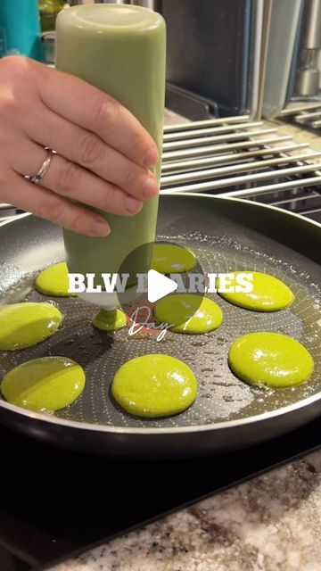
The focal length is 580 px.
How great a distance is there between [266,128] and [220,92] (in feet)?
0.46

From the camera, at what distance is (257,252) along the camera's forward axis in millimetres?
814

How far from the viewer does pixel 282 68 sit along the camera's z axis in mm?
1252

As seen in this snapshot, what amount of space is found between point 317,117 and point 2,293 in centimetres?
92

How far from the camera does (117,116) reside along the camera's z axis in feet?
1.47

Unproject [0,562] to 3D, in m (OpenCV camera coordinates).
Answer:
(-0.12, 0.20, 0.42)

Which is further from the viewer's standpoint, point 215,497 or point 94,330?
point 94,330

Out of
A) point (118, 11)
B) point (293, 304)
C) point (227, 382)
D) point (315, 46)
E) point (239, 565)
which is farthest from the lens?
point (315, 46)

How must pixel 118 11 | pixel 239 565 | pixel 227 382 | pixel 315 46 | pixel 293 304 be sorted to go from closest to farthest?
pixel 239 565, pixel 118 11, pixel 227 382, pixel 293 304, pixel 315 46

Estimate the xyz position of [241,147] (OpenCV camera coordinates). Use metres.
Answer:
(0.15, -0.26, 1.09)

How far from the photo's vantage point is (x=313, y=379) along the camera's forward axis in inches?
23.1

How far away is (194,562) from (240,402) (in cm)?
18

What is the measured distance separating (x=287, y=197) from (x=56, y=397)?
612mm

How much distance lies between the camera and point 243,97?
1267 millimetres

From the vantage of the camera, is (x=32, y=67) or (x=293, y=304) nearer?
(x=32, y=67)

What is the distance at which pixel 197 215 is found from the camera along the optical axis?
857 millimetres

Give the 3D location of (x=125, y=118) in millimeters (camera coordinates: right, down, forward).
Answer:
(-28, -131, 453)

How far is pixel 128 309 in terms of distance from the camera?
70 cm

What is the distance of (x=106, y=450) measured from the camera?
0.45 metres

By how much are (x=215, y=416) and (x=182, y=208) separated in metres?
0.39

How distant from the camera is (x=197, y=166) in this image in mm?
1020

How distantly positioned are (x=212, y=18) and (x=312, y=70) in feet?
0.85

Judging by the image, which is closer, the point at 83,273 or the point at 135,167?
the point at 135,167
